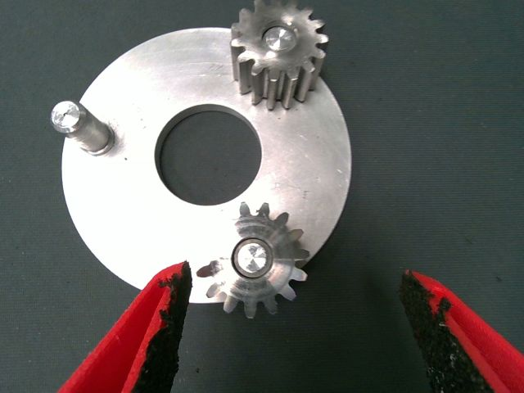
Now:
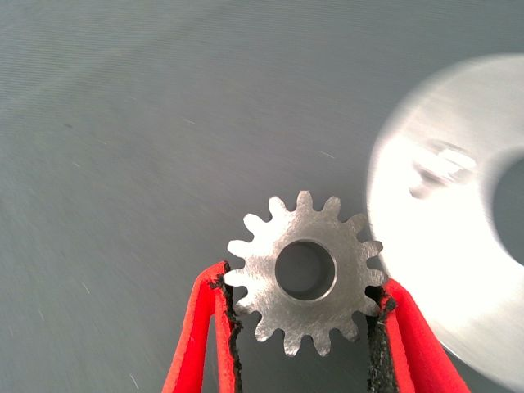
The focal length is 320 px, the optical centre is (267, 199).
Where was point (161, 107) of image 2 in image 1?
out of view
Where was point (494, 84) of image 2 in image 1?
[168, 54]
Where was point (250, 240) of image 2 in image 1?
out of view
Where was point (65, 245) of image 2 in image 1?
out of view
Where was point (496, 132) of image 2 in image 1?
[164, 93]
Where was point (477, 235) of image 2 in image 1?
[147, 181]
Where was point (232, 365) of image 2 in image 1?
on the gripper
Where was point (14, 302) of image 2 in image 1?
out of view
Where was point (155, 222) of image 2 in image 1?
out of view
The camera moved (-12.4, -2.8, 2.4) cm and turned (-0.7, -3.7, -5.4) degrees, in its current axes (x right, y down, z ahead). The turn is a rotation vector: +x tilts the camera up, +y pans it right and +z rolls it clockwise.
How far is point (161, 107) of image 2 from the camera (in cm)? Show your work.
Match in image 1: out of view, so can't triangulate
Estimated depth ≈ 14.0 cm
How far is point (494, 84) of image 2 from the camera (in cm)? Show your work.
Match in image 1: (168, 54)
Lens distortion: small
Corrected for the turn = (168, 54) rotated by (0.7, 3.7, 5.4) degrees = (204, 44)
Shift in x = 204 - 494 = -290 px
Pixels from centre = 204 - 267 = -63 px
Depth = (focal length · move right - pixels from centre · move ahead) / shift = (320 · (-12.4) - (-63) · 2.4) / (-290) = (-3968 - (-151.2)) / (-290) = -3816.8 / (-290) = 13.2 cm
